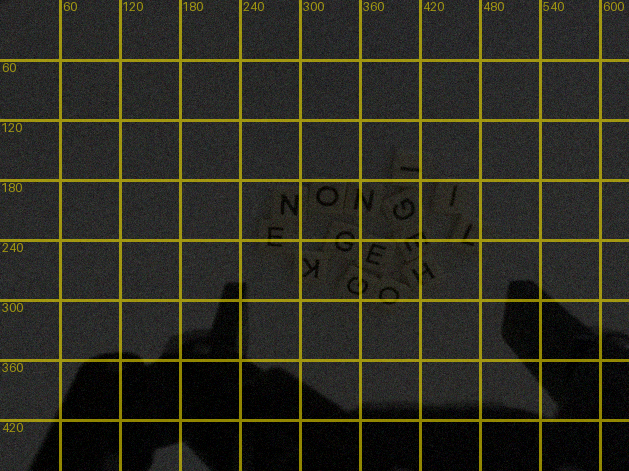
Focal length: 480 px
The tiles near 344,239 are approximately 19 mm in width.
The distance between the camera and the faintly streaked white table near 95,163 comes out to 253 mm.
